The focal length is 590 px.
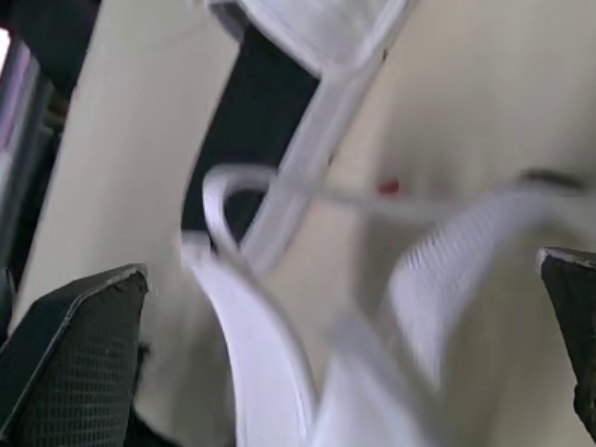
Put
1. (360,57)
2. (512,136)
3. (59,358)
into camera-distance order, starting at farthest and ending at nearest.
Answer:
1. (360,57)
2. (512,136)
3. (59,358)

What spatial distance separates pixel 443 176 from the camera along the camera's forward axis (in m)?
0.194

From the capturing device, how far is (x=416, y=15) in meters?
0.227

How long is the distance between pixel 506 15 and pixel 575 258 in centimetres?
12.6

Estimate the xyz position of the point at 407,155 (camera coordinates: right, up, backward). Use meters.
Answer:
(0.039, 0.024, -0.211)

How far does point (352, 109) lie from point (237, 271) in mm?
102

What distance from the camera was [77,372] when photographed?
73mm

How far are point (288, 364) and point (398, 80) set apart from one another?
0.123m

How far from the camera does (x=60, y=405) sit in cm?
6.9

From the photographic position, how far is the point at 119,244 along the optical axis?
1.438ft

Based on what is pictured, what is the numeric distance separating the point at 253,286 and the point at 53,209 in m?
0.536

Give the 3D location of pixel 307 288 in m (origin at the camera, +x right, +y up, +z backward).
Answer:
(0.004, -0.026, -0.239)

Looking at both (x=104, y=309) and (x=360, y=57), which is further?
(x=360, y=57)

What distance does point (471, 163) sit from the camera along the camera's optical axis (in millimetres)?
186

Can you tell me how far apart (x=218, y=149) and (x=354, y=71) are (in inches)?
3.22

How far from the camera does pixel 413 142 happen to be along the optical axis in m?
0.211

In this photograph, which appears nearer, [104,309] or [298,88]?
[104,309]

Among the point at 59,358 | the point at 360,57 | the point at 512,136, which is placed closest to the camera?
the point at 59,358

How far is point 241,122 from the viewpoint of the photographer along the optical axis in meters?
0.281

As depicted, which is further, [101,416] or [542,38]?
[542,38]

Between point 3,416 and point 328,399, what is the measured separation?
79mm

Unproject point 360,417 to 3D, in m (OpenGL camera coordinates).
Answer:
(0.013, -0.041, -0.122)

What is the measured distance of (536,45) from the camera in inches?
6.97
